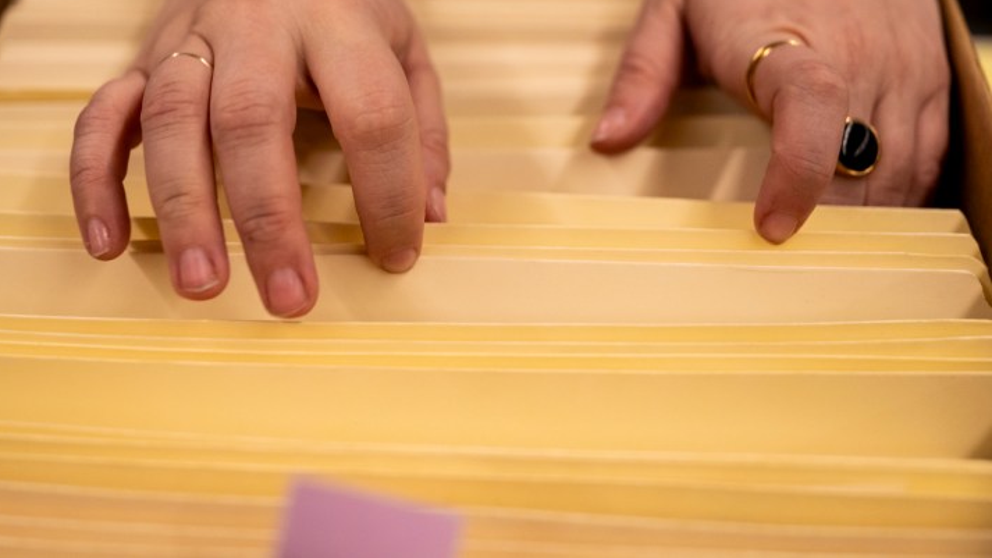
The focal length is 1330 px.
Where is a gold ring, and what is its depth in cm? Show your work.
Position in the image: (756, 64)
Endpoints: (745, 93), (779, 39)
Size in the image = √((779 - 745)² + (93 - 39)²) = 64 px
Real size ≈ 1.8 cm
Depth = focal length × real size / size in the image = 1330 × 1.8 / 64 = 37.4 cm
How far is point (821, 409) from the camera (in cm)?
30.4
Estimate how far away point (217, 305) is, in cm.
32.8
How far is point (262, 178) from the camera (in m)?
0.319
